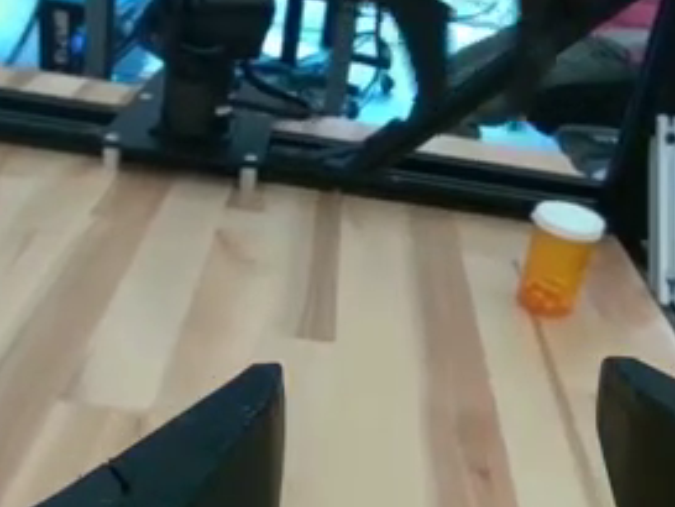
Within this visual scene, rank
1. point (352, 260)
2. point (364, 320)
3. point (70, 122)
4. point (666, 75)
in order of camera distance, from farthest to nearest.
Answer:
point (70, 122)
point (666, 75)
point (352, 260)
point (364, 320)

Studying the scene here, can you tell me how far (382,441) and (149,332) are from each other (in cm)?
14.5

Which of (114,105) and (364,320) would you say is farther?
(114,105)

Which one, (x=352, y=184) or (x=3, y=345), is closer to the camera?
(x=3, y=345)

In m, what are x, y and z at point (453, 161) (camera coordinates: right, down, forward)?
(0.102, -0.080, 0.699)

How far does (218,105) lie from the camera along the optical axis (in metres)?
0.645

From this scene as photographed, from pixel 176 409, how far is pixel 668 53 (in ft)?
1.478

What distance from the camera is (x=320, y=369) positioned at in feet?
1.444

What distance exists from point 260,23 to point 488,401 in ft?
1.079

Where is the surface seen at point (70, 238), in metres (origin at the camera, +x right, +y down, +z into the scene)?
(-0.173, -0.010, 0.526)

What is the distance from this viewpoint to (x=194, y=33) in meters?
0.597

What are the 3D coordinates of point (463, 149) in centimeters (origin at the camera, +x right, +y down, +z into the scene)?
(12.1, -9.9, 76.1)

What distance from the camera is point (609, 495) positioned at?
38.4 centimetres

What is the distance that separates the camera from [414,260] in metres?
0.571

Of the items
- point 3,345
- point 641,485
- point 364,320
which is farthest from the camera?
point 364,320

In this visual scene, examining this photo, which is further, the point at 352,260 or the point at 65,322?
the point at 352,260

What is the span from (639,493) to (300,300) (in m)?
0.413

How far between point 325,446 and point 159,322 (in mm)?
130

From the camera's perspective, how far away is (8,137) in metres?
0.644

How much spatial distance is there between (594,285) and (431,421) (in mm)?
228

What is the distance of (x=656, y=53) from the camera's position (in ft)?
1.978

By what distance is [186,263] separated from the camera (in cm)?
52.0

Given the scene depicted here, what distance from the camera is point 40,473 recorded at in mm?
346
